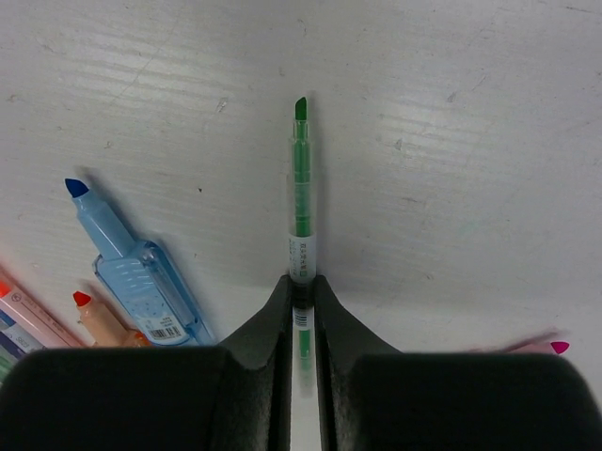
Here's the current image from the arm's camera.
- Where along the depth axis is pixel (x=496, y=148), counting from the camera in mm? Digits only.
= 115
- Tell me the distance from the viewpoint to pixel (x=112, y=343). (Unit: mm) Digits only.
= 165
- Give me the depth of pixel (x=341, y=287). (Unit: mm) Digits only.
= 151
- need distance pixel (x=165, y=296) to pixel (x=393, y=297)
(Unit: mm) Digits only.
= 92
